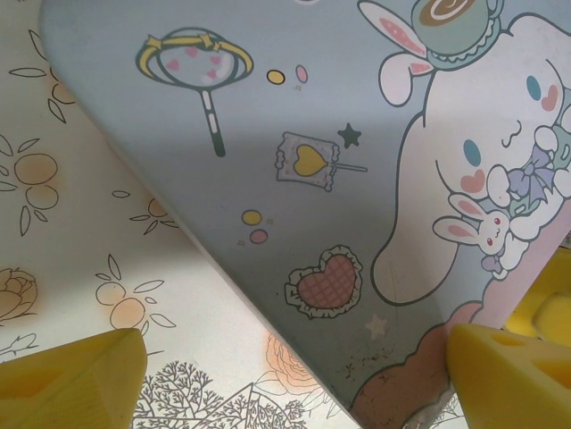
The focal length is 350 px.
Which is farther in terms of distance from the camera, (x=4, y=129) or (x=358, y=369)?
(x=4, y=129)

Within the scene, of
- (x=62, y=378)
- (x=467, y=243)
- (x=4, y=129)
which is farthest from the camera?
(x=4, y=129)

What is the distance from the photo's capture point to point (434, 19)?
91mm

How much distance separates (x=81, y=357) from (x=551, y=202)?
136 mm

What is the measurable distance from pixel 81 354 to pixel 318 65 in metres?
0.084

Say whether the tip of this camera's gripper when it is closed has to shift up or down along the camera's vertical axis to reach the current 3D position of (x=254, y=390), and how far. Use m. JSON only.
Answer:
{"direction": "down", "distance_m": 0.041}

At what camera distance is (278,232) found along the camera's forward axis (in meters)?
0.076

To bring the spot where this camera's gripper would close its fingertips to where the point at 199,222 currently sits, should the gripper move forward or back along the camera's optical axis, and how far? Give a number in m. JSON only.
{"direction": "back", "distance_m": 0.023}

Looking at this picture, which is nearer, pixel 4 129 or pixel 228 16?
pixel 228 16

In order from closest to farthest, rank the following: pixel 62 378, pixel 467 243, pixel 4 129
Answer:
1. pixel 62 378
2. pixel 467 243
3. pixel 4 129

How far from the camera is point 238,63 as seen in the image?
0.241 ft

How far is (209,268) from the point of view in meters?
0.143

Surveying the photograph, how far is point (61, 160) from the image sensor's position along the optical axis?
0.408 ft

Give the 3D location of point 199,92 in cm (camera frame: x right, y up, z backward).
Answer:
(-1.8, 2.5, -7.1)

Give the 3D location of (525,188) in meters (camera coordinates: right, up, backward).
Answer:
(0.072, 0.008, -0.104)

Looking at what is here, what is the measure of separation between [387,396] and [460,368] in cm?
2.0

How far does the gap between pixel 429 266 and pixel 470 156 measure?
3.3cm

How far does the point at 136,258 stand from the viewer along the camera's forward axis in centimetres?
13.3

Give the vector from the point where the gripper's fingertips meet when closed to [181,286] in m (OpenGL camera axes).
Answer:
(-0.045, 0.006, -0.045)

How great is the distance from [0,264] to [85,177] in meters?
0.040

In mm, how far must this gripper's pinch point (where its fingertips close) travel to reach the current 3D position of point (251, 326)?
59

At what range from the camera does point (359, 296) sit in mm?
82

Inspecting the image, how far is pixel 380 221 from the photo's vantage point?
0.085 metres

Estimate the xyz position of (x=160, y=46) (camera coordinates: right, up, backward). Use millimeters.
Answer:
(-26, 34, -69)

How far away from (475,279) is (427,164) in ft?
0.114

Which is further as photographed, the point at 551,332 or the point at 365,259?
the point at 551,332

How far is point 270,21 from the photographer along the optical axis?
0.076m
